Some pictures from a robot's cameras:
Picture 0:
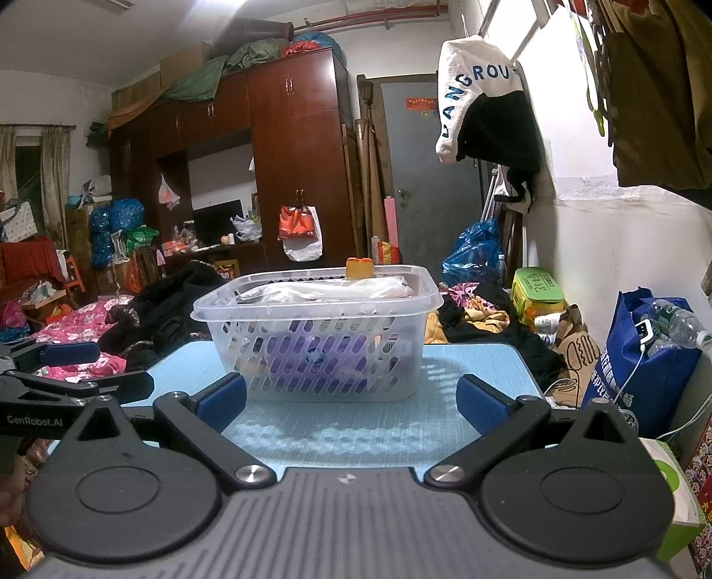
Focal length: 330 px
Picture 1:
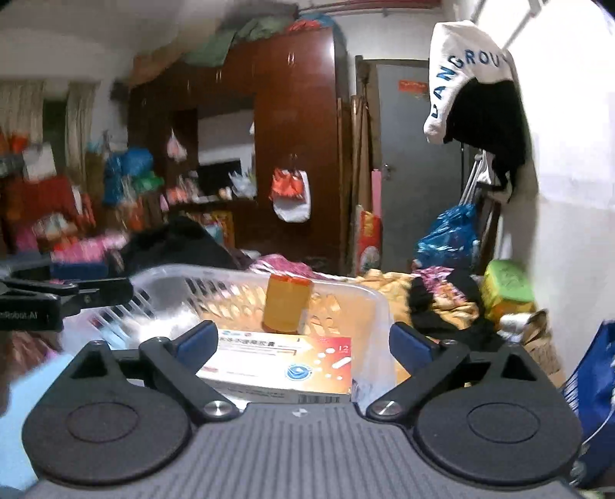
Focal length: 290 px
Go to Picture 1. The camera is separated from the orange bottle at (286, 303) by 0.27 m.
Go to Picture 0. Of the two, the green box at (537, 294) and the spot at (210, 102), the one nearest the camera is the green box at (537, 294).
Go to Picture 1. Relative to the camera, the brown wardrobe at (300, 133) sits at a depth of 2.30 m.
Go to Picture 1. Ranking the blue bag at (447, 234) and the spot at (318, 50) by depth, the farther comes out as the spot at (318, 50).
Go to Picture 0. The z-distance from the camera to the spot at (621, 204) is 0.65 m.
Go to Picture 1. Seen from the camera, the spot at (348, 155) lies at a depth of 2.43 m.
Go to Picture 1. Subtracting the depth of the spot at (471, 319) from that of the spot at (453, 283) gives 0.16 m.
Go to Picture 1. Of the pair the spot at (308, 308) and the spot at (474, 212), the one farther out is the spot at (474, 212).
